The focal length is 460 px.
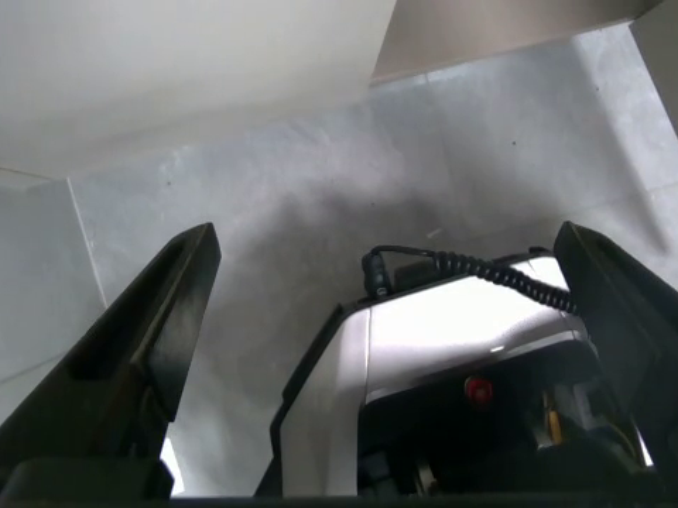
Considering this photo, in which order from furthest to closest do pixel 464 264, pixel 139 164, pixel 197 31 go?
pixel 139 164 → pixel 464 264 → pixel 197 31

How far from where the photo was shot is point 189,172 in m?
0.65

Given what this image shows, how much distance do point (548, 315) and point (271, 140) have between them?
16.76 inches

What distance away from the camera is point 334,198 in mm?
677

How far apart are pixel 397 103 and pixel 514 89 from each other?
181 millimetres

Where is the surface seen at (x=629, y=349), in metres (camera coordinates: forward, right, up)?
(0.092, 0.060, -0.020)

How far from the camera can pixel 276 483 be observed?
496 millimetres

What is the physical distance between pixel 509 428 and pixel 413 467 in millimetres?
113

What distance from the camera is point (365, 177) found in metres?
0.68

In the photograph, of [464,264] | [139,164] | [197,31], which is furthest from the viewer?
[139,164]

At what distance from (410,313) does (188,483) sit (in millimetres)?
498

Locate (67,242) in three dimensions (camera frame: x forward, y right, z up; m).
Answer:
(0.628, -0.360, 0.016)

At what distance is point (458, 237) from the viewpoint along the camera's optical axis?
708 millimetres

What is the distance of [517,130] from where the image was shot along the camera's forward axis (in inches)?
27.42

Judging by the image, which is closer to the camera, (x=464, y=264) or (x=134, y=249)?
(x=464, y=264)

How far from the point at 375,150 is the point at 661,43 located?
0.40 meters

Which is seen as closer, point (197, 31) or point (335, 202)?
point (197, 31)

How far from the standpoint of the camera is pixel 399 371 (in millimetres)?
463

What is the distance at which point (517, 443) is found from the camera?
49.9 cm

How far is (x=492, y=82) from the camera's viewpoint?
26.80 inches

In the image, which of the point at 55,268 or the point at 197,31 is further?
the point at 55,268

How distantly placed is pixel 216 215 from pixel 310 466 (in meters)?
0.36

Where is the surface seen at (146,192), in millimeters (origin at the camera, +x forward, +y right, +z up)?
(648, -264, 85)
